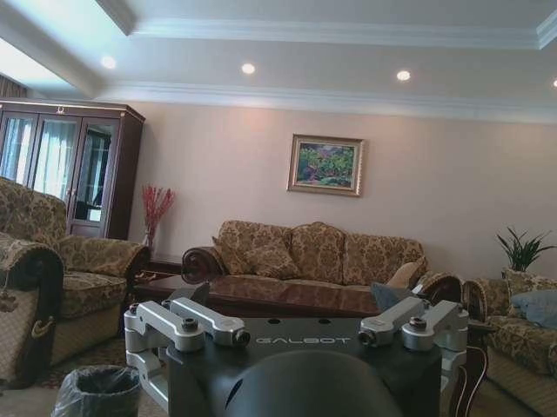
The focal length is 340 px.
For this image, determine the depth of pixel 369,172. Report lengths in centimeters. 372.9 cm
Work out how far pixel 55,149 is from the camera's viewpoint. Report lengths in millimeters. 3755 mm
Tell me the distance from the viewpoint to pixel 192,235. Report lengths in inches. 152.4 in
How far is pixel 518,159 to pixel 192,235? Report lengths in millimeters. 3625 mm
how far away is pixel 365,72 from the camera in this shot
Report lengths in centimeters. 333.7 cm
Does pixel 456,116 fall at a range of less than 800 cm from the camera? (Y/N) Y
